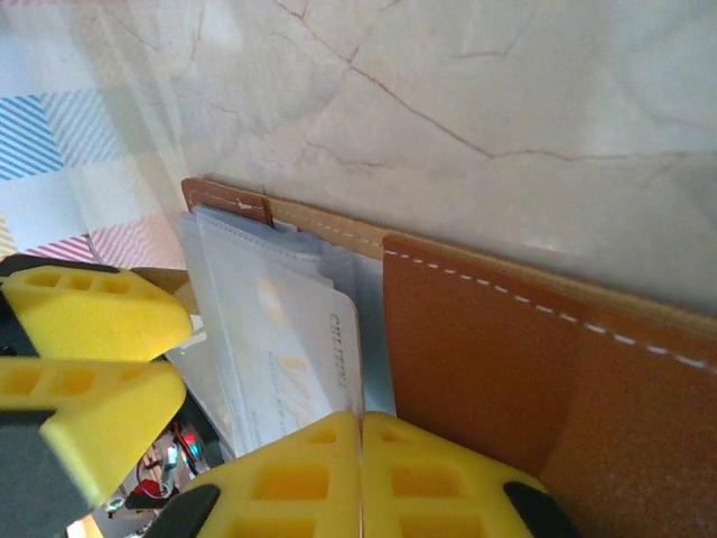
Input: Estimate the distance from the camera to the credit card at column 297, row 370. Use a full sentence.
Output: The estimated depth of the credit card at column 297, row 370 from the camera is 4.2 in.
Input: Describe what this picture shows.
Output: An open brown leather wallet or card holder with clear plastic sleeves and a whitish card lies on a pale veined surface, with gripper fingers in the foreground and a patterned cloth to the left.
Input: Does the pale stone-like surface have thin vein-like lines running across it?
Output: Yes, it does.
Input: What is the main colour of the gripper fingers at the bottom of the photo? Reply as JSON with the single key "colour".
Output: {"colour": "yellow"}
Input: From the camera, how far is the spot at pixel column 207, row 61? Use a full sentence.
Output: The spot at pixel column 207, row 61 lies at roughly 4.4 in from the camera.
